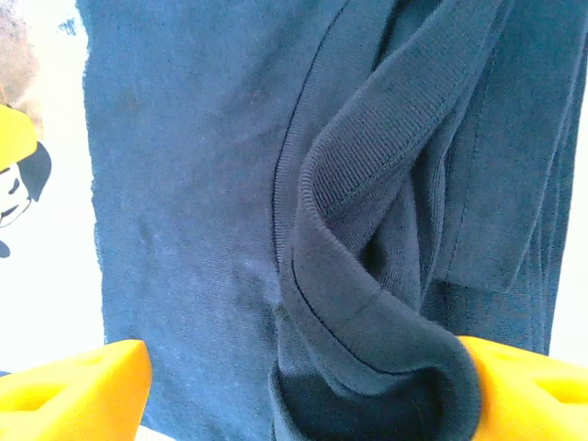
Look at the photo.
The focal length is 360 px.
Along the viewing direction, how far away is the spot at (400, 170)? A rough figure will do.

around 0.10 meters

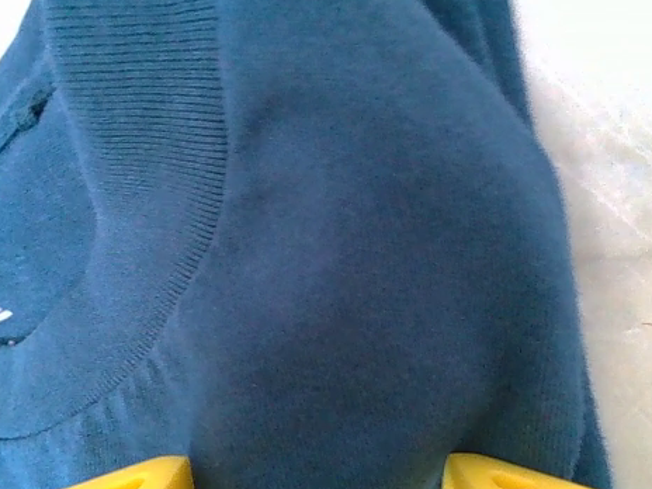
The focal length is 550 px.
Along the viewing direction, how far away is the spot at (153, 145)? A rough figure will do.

around 0.09 meters

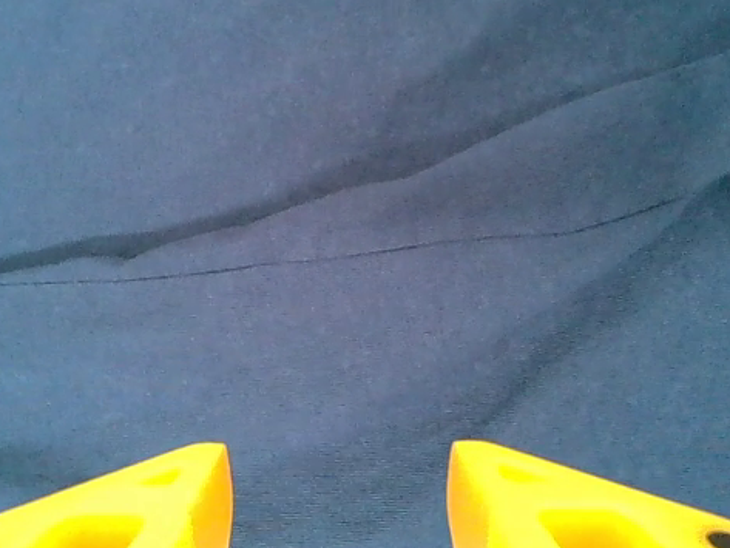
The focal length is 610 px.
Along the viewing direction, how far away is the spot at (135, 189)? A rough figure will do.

around 0.20 meters

